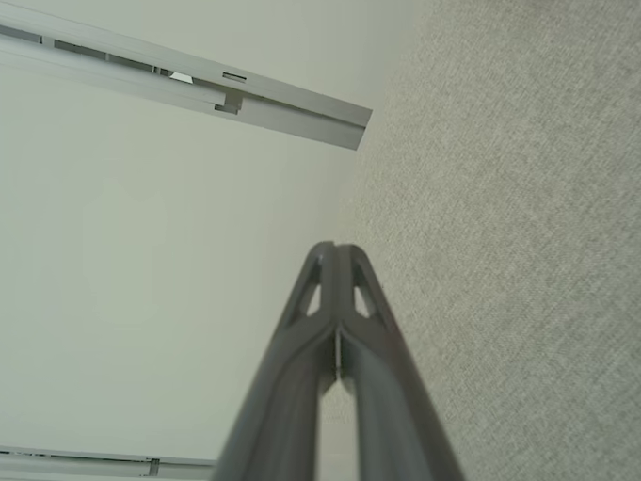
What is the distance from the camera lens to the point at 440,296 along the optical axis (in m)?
0.237

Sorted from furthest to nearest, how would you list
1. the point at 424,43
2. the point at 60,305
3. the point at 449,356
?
the point at 60,305 > the point at 424,43 > the point at 449,356

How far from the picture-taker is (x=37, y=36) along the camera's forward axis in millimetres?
594

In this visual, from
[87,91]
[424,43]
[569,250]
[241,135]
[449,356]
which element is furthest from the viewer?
[241,135]

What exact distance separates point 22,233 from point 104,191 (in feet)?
0.596

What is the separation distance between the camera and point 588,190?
16.4cm

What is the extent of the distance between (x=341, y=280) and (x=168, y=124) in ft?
2.133

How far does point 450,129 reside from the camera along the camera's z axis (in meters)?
0.256

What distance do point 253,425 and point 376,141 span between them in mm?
322

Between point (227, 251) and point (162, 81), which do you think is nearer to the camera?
point (162, 81)

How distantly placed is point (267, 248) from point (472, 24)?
61.4 centimetres

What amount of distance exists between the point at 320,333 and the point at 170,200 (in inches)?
27.04

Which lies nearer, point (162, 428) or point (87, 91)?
point (87, 91)

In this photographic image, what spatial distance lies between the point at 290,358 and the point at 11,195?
2.618 feet

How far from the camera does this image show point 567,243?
170mm

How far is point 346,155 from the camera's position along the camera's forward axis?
0.766 meters

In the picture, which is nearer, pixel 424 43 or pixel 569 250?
pixel 569 250

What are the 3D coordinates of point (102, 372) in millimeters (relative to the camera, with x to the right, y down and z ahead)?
(-410, 248, 882)

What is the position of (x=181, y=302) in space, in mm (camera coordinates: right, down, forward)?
(-241, 108, 812)

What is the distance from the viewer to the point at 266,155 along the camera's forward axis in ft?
2.452

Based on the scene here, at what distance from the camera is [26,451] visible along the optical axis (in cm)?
106.2

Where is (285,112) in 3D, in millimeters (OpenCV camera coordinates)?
(-54, -199, 716)

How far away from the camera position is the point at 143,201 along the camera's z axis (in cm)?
71.0
